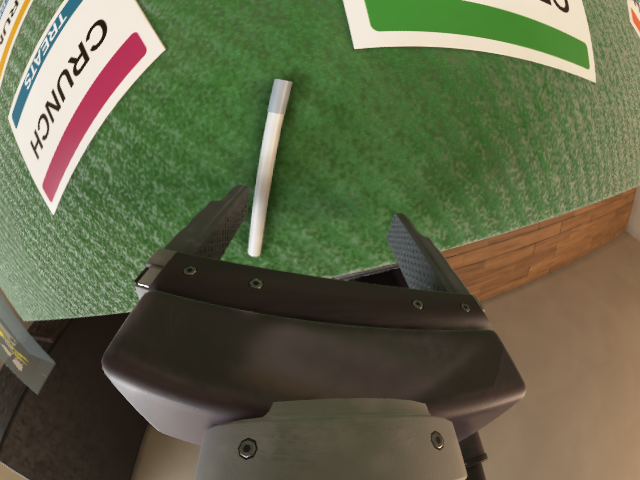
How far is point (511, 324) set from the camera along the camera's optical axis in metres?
1.06

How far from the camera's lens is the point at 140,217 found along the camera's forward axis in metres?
0.21

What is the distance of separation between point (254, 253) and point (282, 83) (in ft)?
0.47

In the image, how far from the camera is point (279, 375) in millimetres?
44

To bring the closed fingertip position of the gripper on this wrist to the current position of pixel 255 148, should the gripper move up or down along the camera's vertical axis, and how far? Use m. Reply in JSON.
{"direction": "up", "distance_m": 0.052}

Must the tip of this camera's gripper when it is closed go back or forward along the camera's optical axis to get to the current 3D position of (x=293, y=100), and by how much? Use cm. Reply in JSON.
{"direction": "back", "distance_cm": 2.0}

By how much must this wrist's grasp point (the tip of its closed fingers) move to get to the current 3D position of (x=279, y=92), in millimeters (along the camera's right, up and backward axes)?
(-29, 82, 35)

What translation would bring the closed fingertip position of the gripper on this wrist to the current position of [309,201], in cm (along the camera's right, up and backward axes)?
(-1.0, 1.2, -2.1)

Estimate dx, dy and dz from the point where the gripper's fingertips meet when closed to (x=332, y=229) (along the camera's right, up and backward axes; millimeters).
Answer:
(10, -11, -35)

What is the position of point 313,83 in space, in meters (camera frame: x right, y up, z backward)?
(-0.005, 0.116, -0.158)

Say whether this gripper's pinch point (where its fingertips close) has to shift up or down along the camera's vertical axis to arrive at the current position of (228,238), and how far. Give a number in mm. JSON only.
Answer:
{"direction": "down", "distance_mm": 19}

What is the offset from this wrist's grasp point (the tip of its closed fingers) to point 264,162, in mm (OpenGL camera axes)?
(-43, 38, 7)

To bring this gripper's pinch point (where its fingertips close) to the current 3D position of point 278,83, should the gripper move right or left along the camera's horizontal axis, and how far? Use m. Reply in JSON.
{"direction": "left", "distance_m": 0.030}

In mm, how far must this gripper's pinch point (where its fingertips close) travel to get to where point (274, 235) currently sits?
58

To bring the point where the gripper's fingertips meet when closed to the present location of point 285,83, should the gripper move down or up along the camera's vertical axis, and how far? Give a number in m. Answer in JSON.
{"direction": "up", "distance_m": 0.088}

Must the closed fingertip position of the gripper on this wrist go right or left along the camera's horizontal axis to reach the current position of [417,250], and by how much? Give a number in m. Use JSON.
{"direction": "right", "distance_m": 0.057}

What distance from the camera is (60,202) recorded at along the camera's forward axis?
19.3 centimetres

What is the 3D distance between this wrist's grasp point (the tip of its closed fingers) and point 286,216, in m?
0.04
